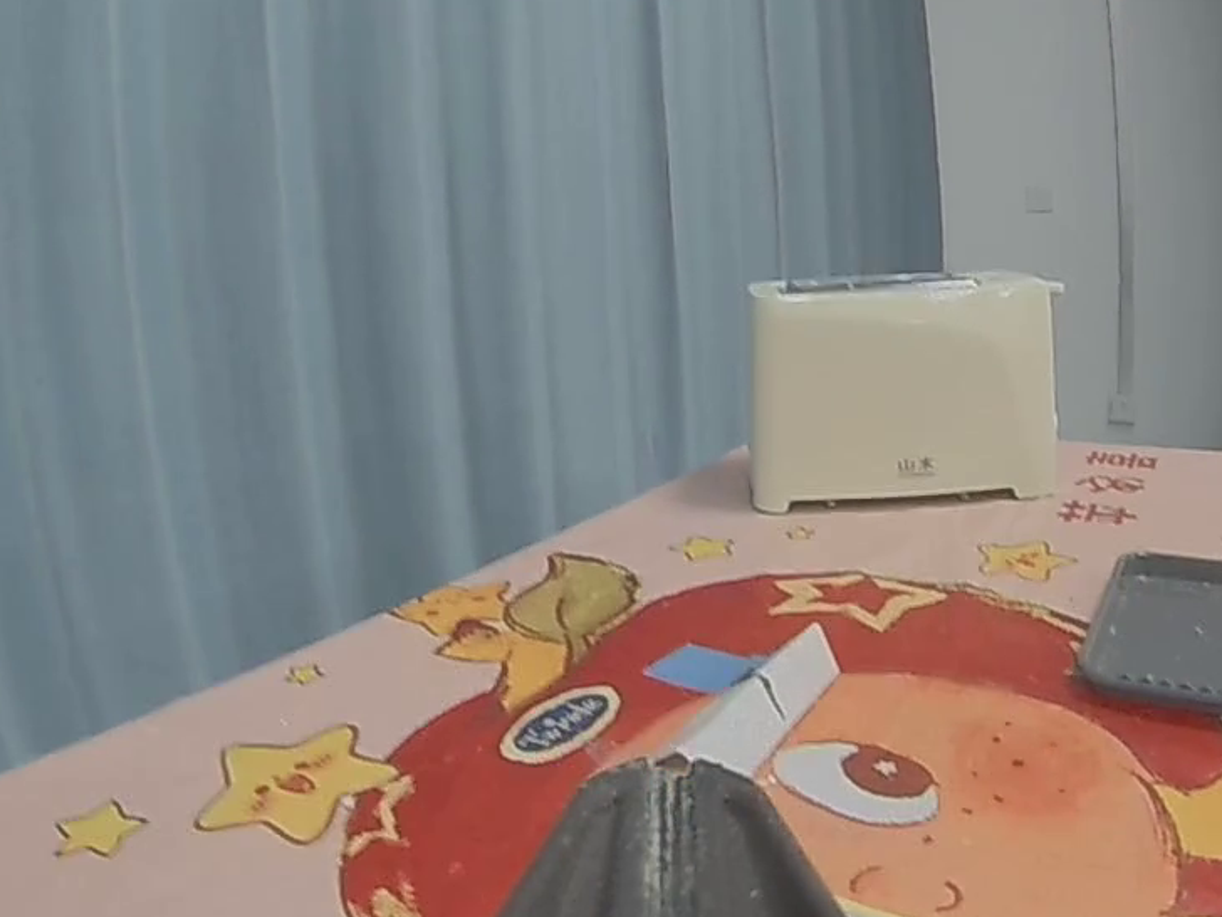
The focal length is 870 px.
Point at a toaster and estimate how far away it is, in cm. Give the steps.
Pixel: (895, 387)
Edges: (753, 396), (1053, 386)
Size in pixels = √((1053 − 753)² + (396 − 386)²) = 300 px
Physical size ≈ 21.9 cm
Depth = focal length × physical size / size in pixels = 870 × 21.9 / 300 = 63.5 cm
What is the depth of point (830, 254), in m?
2.107
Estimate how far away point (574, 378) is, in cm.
137.6
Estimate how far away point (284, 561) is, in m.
0.961
